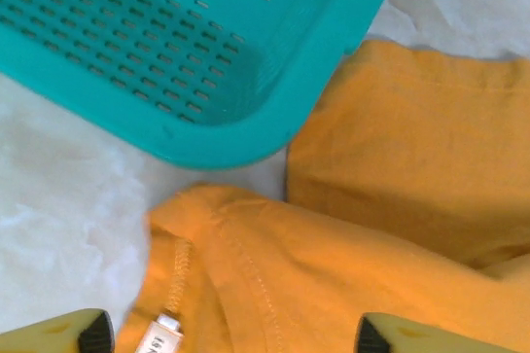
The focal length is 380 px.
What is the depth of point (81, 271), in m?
0.199
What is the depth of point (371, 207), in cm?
22.0
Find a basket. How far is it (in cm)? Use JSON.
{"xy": [201, 56], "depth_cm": 22.9}
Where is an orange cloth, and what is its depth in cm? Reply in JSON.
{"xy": [268, 284], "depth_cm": 19.5}
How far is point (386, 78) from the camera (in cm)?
23.7
